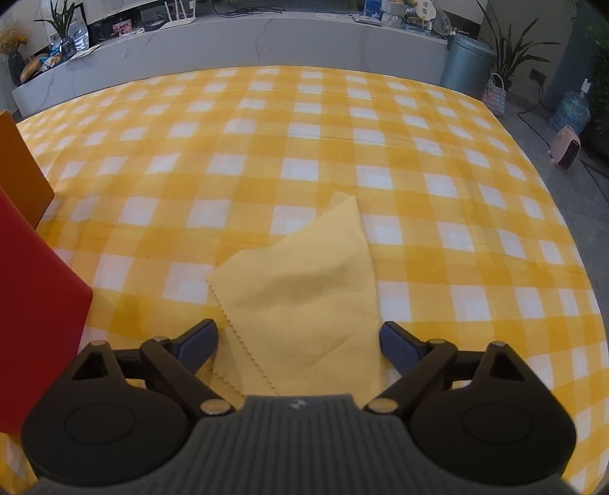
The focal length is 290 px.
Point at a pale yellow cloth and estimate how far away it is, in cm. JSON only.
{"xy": [304, 289], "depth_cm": 14.6}
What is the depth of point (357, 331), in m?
0.135
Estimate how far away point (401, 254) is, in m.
0.174
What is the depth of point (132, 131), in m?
0.247
